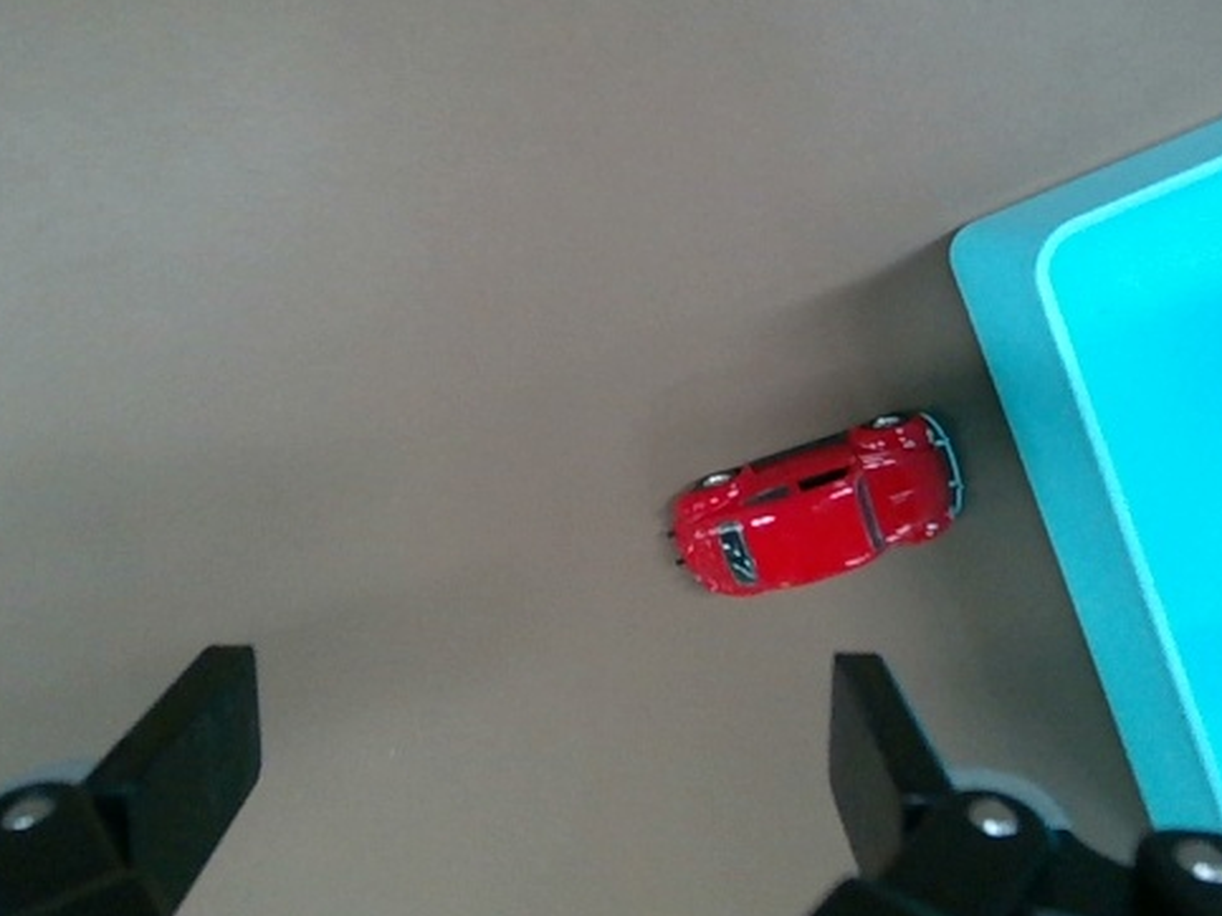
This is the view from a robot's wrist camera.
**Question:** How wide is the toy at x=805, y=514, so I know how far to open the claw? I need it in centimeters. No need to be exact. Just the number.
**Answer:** 5

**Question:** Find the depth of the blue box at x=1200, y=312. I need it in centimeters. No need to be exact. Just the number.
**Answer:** 38

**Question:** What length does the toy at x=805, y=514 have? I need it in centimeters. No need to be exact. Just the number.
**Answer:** 11

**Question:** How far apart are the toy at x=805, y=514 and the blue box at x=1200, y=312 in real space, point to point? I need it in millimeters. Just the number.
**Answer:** 176

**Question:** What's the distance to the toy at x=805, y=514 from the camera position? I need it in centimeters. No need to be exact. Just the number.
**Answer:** 36

